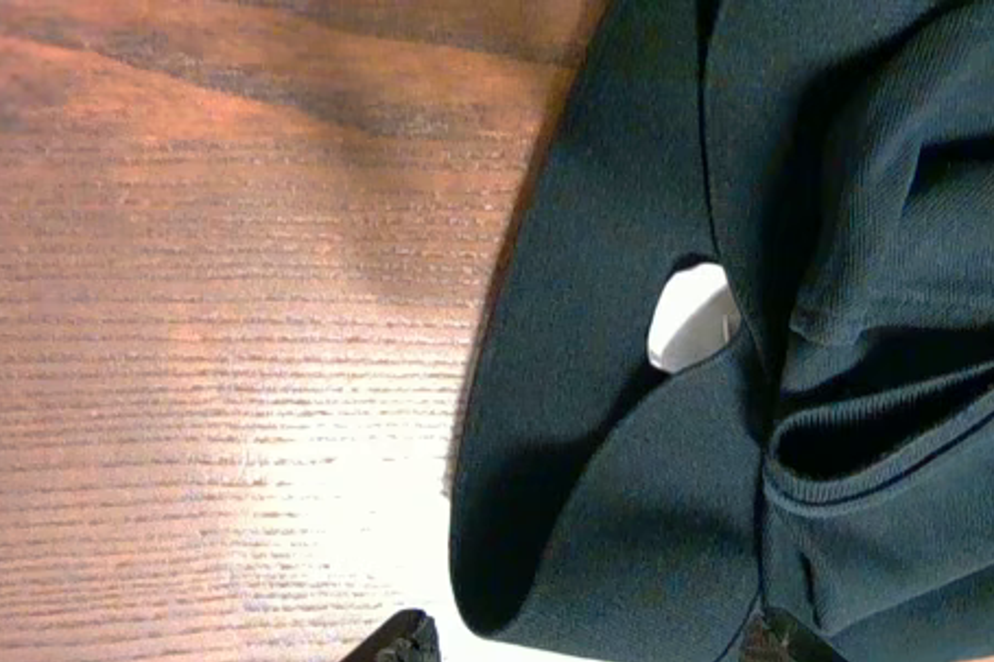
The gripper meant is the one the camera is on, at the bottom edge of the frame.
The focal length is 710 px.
What is the forward (approach-axis) distance from the jaw tips to the small white tag seen at x=697, y=317?

94 millimetres

What is the forward (approach-axis) distance from the jaw tips to the garment seen at x=960, y=468?

74 millimetres

Before grasping the garment seen at x=960, y=468, should you move the gripper right?

yes

The small white tag seen at x=697, y=317 on the left side of the tool?

no

Say whether I should move up or down, in my camera's view, to point at the small white tag seen at x=697, y=317.

up

